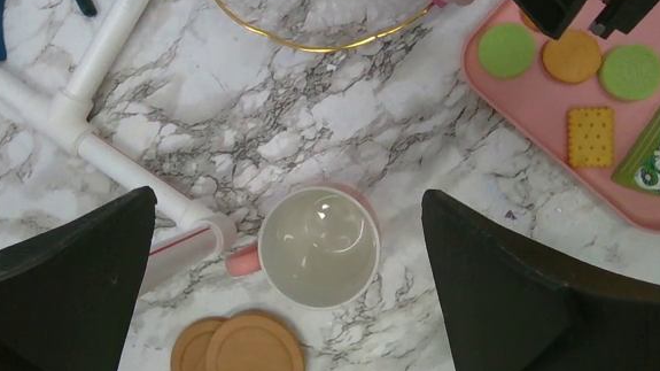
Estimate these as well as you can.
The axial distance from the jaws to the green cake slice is 10.8 cm.
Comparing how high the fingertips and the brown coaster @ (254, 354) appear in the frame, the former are higher.
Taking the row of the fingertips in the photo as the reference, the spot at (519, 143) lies above it.
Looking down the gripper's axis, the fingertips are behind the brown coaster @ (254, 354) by 2.9 cm.
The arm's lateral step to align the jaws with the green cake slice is 24.9 cm right.
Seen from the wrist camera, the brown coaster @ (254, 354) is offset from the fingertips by 4.1 cm left.
